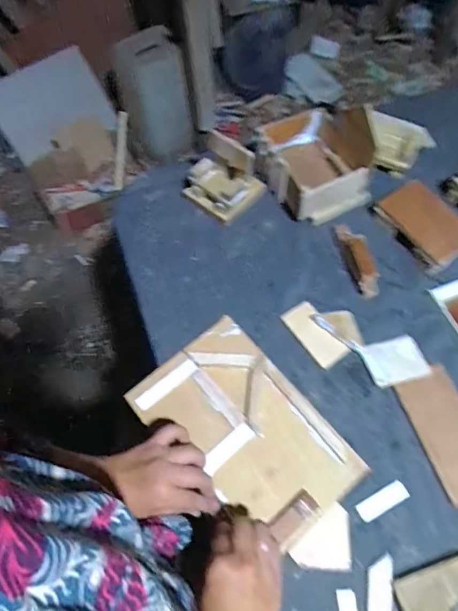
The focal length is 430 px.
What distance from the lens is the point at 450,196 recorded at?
668 millimetres

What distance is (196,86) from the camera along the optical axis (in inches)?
68.61

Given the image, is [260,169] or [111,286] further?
[111,286]

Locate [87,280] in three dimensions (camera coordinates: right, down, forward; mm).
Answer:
(-509, -91, 1533)

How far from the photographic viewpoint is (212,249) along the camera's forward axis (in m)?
0.644

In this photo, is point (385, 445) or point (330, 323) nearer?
point (385, 445)

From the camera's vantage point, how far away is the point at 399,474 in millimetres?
486

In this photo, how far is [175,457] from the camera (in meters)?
0.432

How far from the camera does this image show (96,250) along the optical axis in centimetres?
159.6

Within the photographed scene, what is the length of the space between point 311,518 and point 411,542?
107 millimetres

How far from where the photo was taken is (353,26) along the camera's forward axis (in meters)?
2.163

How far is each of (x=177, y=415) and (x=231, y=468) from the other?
90 mm

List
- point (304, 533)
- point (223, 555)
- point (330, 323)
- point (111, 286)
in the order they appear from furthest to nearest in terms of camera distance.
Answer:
point (111, 286)
point (330, 323)
point (304, 533)
point (223, 555)

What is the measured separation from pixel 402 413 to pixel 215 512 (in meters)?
0.252

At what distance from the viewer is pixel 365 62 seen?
215.8 centimetres

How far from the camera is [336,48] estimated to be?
227.3 centimetres

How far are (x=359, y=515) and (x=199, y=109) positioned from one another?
1.755 metres

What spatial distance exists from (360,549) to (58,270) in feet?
4.542

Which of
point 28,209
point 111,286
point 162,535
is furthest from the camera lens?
point 28,209

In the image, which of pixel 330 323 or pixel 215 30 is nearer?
pixel 330 323

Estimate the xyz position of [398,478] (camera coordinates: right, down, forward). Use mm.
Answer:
(193, 197, 484)

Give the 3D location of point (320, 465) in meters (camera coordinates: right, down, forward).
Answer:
(0.105, 0.184, 0.489)

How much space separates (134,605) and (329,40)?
103.53 inches
